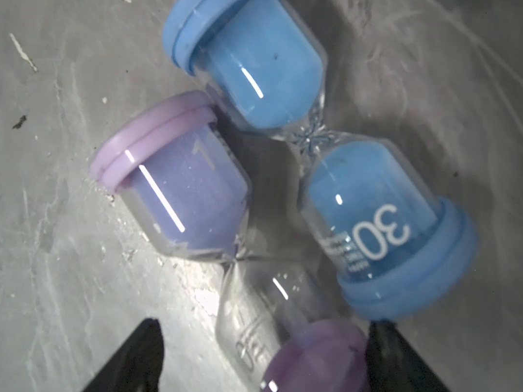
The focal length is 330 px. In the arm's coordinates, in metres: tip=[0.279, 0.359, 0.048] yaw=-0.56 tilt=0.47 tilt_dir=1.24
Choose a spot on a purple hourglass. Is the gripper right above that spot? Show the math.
Purple hourglass: at (227, 245)
Spot straight below the gripper: (265, 335)
Gap right in the picture: about -0.013 m
Gap up in the picture: about 0.023 m
Picture right, in the arm's axes = (cos(yaw), sin(yaw)) = (cos(-0.56), sin(-0.56)) = (0.847, -0.531)
Picture up, in the arm's axes = (-sin(yaw), cos(yaw)) = (0.531, 0.847)
Move = gap right * picture right + gap up * picture up = -0.013 * (0.847, -0.531) + 0.023 * (0.531, 0.847) = (0.001, 0.026) m
New position = tip + move = (0.279, 0.359) + (0.001, 0.026) = (0.280, 0.385) m
Distance to move = sqrt(0.001^2 + 0.026^2) = 0.026 m
Lined up (within 0.02 m)? 0.026 >= 0.02, so no
